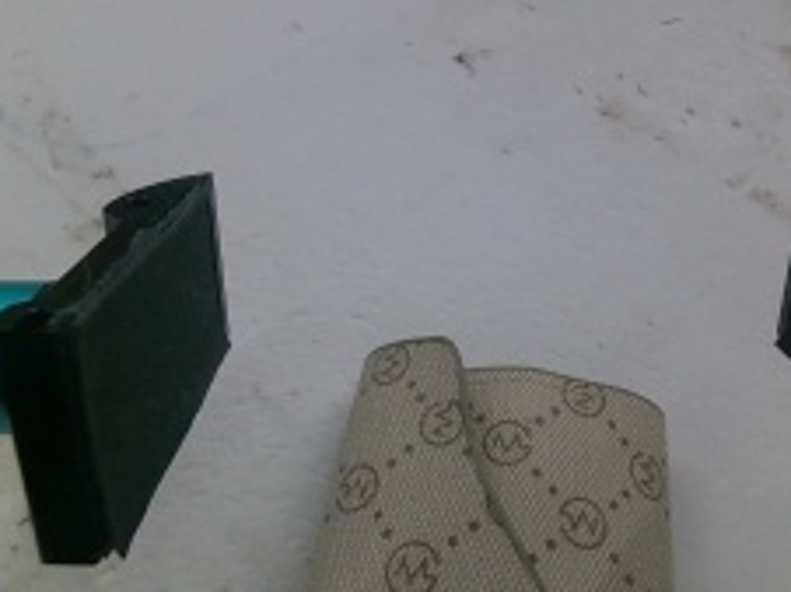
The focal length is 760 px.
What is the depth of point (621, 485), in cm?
13.2
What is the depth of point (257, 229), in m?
0.20
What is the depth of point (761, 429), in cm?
16.7
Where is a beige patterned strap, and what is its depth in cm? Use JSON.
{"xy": [495, 520], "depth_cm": 11.8}
